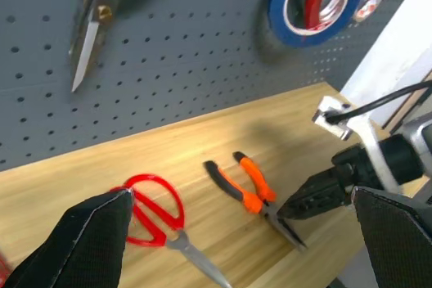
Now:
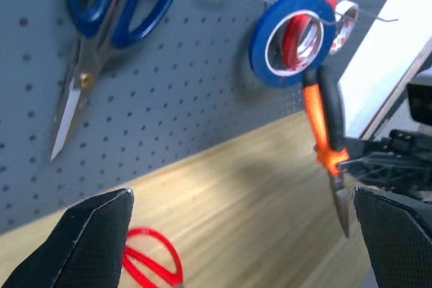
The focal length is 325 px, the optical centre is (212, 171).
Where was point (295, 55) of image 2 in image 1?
[318, 15]
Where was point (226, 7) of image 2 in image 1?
out of view
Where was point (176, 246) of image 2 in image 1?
[181, 195]
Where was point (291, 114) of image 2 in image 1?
[311, 85]
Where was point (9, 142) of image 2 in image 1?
[27, 74]
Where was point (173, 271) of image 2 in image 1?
[176, 216]
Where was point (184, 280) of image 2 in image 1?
[185, 225]
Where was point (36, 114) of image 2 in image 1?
[53, 48]
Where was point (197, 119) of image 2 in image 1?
[213, 75]
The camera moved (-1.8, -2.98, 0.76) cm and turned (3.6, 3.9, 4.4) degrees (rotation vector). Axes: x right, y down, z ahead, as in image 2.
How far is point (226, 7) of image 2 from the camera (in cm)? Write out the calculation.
In image 1: out of view, so can't triangulate
Estimated depth ~ 33.0 cm
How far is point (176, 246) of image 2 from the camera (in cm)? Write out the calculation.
In image 1: (181, 195)
Lens distortion: small
With the camera's turn undone = (181, 195) rotated by (-3.6, -3.9, -4.4) degrees = (161, 219)
Parallax in y = 219 - 246 = -27 px
Pixels from centre = 219 - 171 = 48 px
Depth = (focal length * move down - pixels from centre * move ahead) / parallax = (325 * (-2.98) - 48 * 0.76) / (-27) = (-968.5 - 36.48) / (-27) = -1004.98 / (-27) = 37.2 cm
